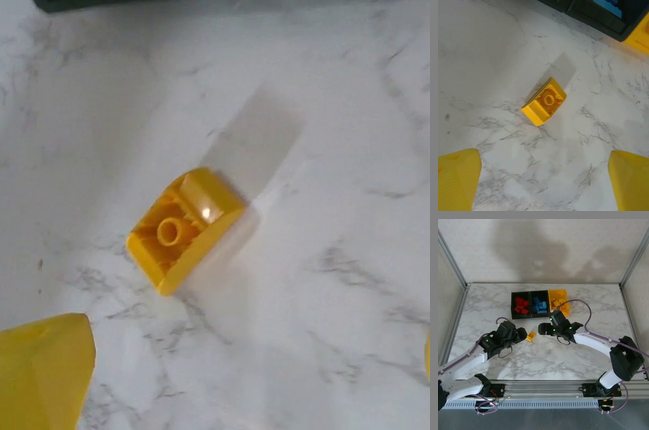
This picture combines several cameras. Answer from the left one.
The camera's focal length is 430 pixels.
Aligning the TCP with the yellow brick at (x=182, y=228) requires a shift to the left.
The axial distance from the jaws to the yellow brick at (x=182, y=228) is 10.3 centimetres.
